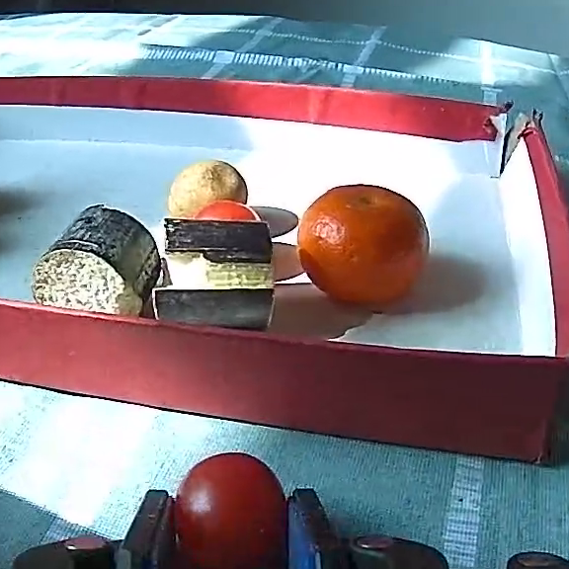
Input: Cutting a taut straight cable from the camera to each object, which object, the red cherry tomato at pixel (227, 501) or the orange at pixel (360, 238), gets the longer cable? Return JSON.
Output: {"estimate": "the orange"}
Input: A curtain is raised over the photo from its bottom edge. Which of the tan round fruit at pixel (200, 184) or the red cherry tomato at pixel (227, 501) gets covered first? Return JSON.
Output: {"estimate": "the red cherry tomato"}
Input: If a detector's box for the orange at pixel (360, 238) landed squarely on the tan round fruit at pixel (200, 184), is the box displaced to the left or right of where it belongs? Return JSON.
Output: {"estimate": "left"}
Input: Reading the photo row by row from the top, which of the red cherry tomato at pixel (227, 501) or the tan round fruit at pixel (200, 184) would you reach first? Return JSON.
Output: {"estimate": "the tan round fruit"}
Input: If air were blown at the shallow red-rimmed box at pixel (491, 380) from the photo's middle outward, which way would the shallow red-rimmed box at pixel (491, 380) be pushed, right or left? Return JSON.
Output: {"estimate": "right"}
